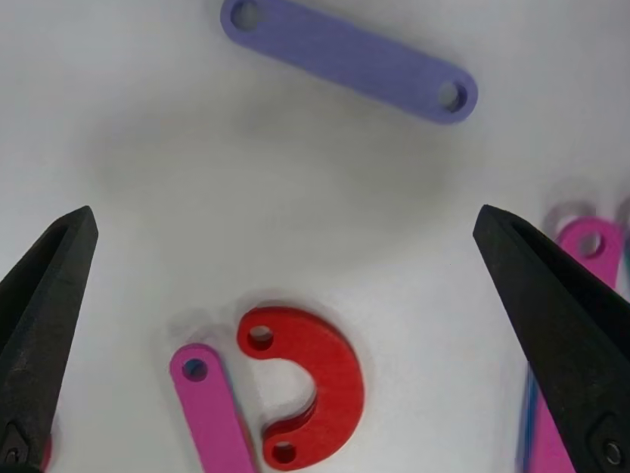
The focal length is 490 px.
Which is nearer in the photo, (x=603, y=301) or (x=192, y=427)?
(x=603, y=301)

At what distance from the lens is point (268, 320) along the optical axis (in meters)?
0.180

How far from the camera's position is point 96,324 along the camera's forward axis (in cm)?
18.2

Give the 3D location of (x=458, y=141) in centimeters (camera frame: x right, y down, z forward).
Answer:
(4.9, -3.3, 17.7)

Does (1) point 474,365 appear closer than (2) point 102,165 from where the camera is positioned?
No

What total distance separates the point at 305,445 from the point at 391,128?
0.411ft

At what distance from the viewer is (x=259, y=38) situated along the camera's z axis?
158 mm

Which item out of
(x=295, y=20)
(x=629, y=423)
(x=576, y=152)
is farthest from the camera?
(x=576, y=152)

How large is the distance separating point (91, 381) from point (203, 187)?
0.092m

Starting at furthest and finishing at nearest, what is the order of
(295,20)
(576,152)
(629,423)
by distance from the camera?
(576,152) > (295,20) > (629,423)

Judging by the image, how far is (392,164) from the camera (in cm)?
17.7

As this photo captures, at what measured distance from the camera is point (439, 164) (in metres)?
0.178

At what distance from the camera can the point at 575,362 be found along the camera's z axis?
0.091 meters

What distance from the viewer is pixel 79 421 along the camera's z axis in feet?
0.627

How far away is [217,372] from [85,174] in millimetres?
88

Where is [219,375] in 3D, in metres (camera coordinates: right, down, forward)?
(-0.036, 0.052, 0.179)

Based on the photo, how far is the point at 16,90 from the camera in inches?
6.32

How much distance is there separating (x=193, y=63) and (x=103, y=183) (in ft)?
0.176

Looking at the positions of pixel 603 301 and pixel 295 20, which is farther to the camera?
pixel 295 20

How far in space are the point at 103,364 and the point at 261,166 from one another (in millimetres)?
101

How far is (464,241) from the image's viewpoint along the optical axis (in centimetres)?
18.5

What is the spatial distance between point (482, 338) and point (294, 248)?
8.0 centimetres

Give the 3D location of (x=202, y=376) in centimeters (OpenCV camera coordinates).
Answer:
(-4.3, 5.3, 18.1)
